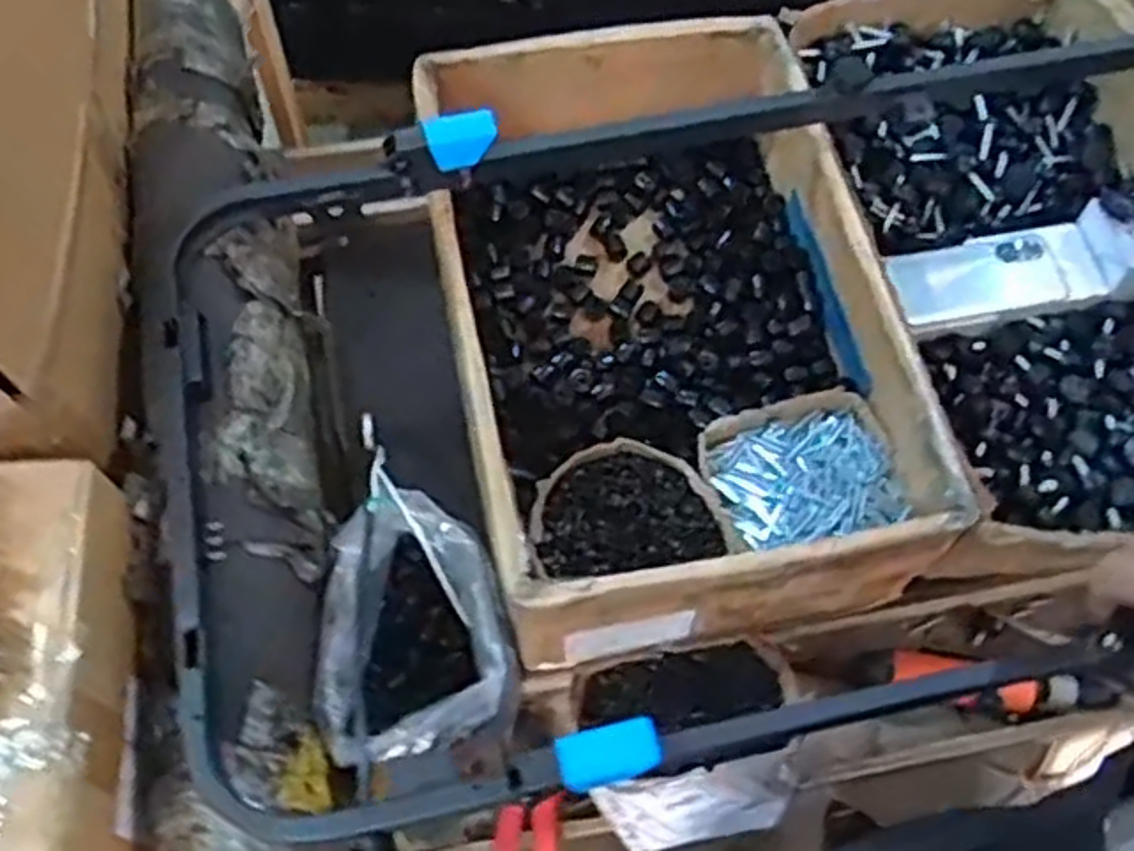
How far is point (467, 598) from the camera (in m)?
0.710
